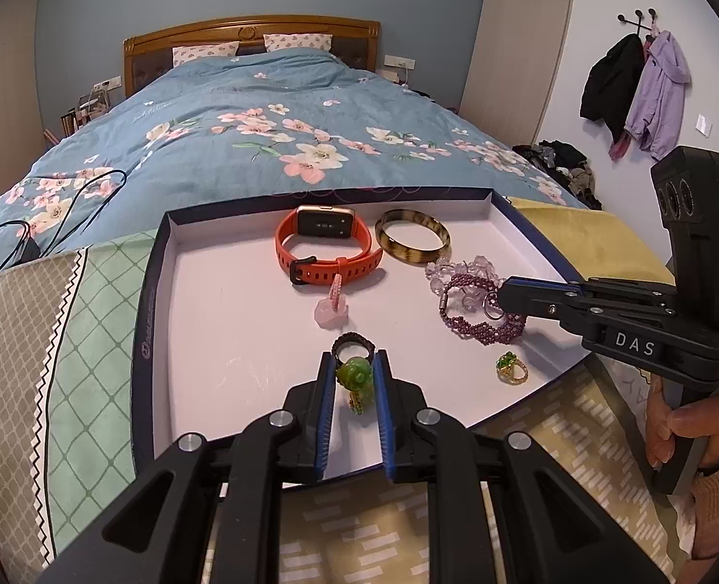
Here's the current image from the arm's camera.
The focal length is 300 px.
Is the distance from the camera to the blue floral quilt at <262, 130> smaller than the distance from the camera to the shallow white tray at <193, 311>? -> No.
Would you say pixel <293, 495> or the pink charm at <331, 311> is farther from the camera? -> The pink charm at <331, 311>.
What distance is there between the blue floral quilt at <262, 130> and the pink charm at <331, 311>? -> 19.8 inches.
What's the camera's distance to pixel <459, 87>? -> 81.3 inches.
Can you measure the shallow white tray at <193, 311> to pixel <366, 485>? -> 5.4 inches.
Quick one: pixel <115, 272> nearer the lens than pixel <591, 270>? -> Yes.
